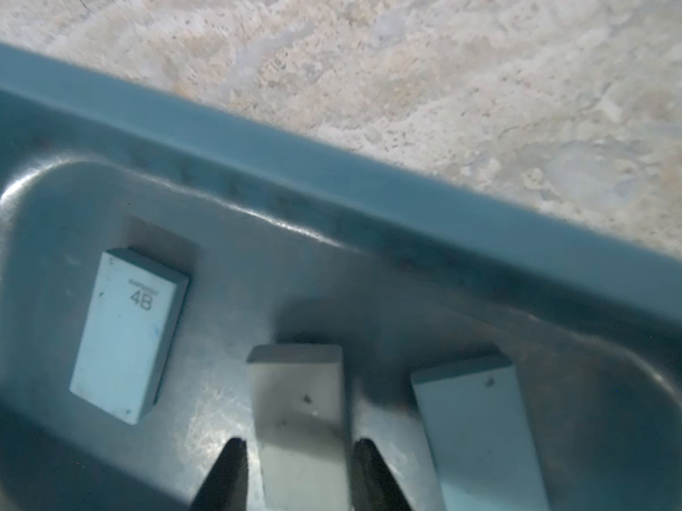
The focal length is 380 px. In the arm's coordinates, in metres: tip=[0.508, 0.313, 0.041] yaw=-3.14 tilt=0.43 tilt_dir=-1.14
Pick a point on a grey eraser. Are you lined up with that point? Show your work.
Grey eraser: pixel (298, 403)
Spot straight below the gripper: (311, 442)
Gap right in the picture ≈ -0.004 m
Gap up in the picture ≈ 0.010 m
Picture right, in the arm's axes = (cos(yaw), sin(yaw)) = (cos(-3.14), sin(-3.14)) = (-1.000, -0.002)
Picture up, in the arm's axes = (-sin(yaw), cos(yaw)) = (0.002, -1.000)
Move = gap right · picture right + gap up · picture up = -0.004 · (-1.000, -0.002) + 0.010 · (0.002, -1.000) = (0.004, -0.010) m
Goal = tip + move = (0.508, 0.313) + (0.004, -0.010) = (0.512, 0.303) m
Length of the move = √(0.004² + (-0.010)²) = 0.011 m
Lined up (within 0.02 m)? 0.011 < 0.02, so yes
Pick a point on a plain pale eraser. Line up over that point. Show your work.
Plain pale eraser: pixel (485, 455)
Spot straight below the gripper: (311, 442)
Gap right in the picture ≈ 0.044 m
Gap up in the picture ≈ 0.002 m
Picture right, in the arm's axes = (cos(yaw), sin(yaw)) = (cos(-3.14), sin(-3.14)) = (-1.000, -0.002)
Picture up, in the arm's axes = (-sin(yaw), cos(yaw)) = (0.002, -1.000)
Move = gap right · picture right + gap up · picture up = 0.044 · (-1.000, -0.002) + 0.002 · (0.002, -1.000) = (-0.044, -0.002) m
Goal = tip + move = (0.508, 0.313) + (-0.044, -0.002) = (0.464, 0.311) m
Length of the move = √((-0.044)² + (-0.002)²) = 0.044 m
Already lined up (within 0.02 m)? 0.044 ≥ 0.02, so no
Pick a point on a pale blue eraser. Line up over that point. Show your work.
Pale blue eraser: pixel (127, 335)
Spot straight below the gripper: (311, 442)
Gap right in the picture ≈ -0.054 m
Gap up in the picture ≈ 0.024 m
Picture right, in the arm's axes = (cos(yaw), sin(yaw)) = (cos(-3.14), sin(-3.14)) = (-1.000, -0.002)
Picture up, in the arm's axes = (-sin(yaw), cos(yaw)) = (0.002, -1.000)
Move = gap right · picture right + gap up · picture up = -0.054 · (-1.000, -0.002) + 0.024 · (0.002, -1.000) = (0.054, -0.024) m
Goal = tip + move = (0.508, 0.313) + (0.054, -0.024) = (0.562, 0.289) m
Length of the move = √(0.054² + (-0.024)²) = 0.059 m
Already lined up (within 0.02 m)? 0.059 ≥ 0.02, so no
